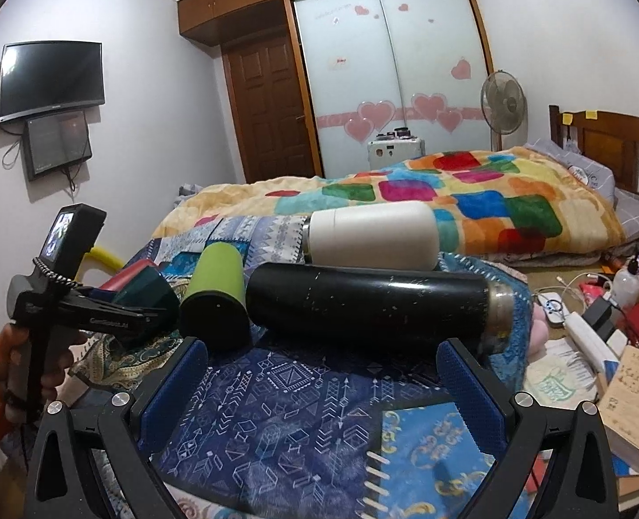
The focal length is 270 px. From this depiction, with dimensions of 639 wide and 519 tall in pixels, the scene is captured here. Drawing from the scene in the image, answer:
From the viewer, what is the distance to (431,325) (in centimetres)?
16.0

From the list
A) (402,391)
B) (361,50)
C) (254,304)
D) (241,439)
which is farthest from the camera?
(361,50)

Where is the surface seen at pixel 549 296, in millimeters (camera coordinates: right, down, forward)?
(496, 75, 433)

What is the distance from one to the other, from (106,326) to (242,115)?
9.732 ft

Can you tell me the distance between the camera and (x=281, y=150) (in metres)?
2.698

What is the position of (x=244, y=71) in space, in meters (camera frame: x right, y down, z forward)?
(-0.800, -2.008, 2.348)

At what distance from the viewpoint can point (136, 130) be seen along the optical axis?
1383 mm

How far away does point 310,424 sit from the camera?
0.153 m

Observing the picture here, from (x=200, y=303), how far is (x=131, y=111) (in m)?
1.895

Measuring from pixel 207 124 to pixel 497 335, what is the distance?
2.789m

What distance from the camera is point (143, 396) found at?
0.212 feet

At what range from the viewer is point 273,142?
267.2 centimetres

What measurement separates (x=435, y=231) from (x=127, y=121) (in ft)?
6.300

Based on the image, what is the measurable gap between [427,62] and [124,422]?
2380mm

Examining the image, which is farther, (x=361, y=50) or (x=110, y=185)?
(x=361, y=50)

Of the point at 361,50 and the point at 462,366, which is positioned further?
the point at 361,50

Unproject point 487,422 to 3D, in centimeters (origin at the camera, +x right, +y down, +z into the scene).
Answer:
(5.2, 5.0, 6.2)

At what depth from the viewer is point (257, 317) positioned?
0.740 feet

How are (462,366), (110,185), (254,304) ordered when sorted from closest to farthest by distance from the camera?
(462,366)
(254,304)
(110,185)

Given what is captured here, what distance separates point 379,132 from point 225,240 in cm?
177.8

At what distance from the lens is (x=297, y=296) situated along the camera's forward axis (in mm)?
204

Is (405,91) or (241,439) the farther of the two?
(405,91)

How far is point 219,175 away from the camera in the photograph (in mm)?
2508
